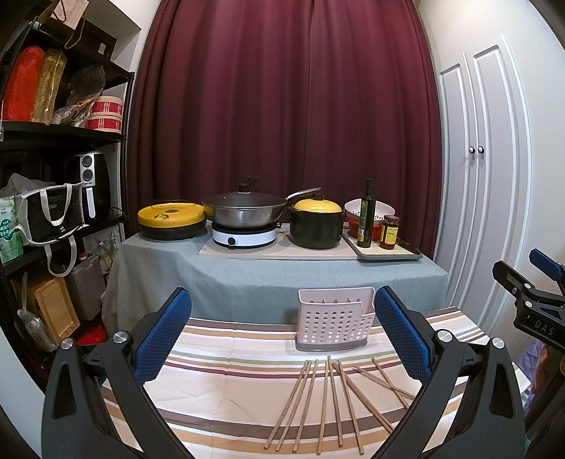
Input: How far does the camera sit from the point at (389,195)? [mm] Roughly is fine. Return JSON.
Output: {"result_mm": 1157}
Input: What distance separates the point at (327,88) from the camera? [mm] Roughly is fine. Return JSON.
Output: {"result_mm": 996}
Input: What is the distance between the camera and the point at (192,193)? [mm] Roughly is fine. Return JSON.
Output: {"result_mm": 1149}
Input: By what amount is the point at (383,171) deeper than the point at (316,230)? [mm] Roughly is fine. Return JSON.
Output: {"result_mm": 290}
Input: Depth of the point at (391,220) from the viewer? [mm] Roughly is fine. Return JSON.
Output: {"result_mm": 805}
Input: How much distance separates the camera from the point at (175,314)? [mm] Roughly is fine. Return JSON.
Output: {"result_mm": 93}
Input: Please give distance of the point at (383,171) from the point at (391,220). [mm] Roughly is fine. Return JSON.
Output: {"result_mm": 450}
